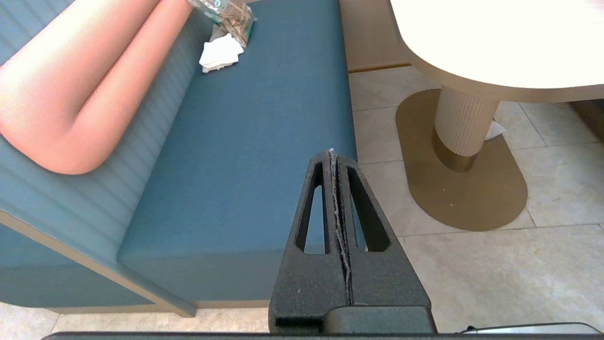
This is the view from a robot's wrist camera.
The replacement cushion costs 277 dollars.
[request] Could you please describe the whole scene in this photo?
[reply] A black gripper reaches over a padded bench beside a table with a pale top, which stands on a tiled floor. A long, rounded pinkish-orange object lies at the upper left, and a clear plastic item and a crumpled white piece of something sit towards the far end of the bench.
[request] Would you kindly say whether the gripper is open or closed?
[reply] Closed
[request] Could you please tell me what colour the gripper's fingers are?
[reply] Black
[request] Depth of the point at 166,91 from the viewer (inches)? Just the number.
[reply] 34.1
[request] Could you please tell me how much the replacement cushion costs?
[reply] The replacement cushion costs 277 dollars.
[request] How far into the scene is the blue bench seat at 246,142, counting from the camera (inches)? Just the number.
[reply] 29.9
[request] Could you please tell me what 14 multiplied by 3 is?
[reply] 14 multiplied by 3 is 42.
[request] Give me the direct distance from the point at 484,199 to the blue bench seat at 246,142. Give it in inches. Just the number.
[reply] 29.7
